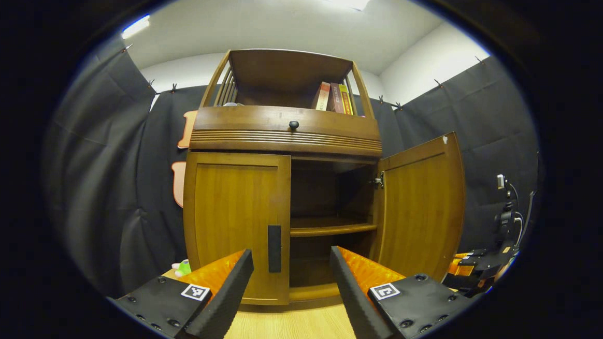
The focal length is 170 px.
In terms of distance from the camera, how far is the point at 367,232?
1.615 feet

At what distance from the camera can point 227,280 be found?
0.259 feet

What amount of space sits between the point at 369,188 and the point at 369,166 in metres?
0.080

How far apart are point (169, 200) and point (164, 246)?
14.18 inches

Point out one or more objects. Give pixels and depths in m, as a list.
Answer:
- dark vertical handle (274,247): 0.342 m
- wooden shoe cabinet (283,136): 0.427 m
- inner shelf (332,227): 0.465 m
- green toy (183,267): 0.457 m

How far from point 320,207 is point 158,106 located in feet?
4.460

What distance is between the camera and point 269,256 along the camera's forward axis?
335 mm

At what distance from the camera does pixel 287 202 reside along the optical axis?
1.310 ft

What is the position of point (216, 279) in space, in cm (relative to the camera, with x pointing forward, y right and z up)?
(7.7, -5.6, -8.5)

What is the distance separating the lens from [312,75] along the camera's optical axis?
0.739 meters

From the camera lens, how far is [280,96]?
35.04 inches

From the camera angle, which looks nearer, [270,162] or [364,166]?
[270,162]

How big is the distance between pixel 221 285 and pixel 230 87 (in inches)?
34.91

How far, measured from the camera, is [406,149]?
114.3 centimetres

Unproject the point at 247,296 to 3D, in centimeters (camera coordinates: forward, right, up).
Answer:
(33.1, -15.2, -42.8)

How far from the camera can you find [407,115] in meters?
1.147

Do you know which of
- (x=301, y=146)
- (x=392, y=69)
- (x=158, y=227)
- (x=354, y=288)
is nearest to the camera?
(x=354, y=288)

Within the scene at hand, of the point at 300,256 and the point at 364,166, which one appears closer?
the point at 364,166
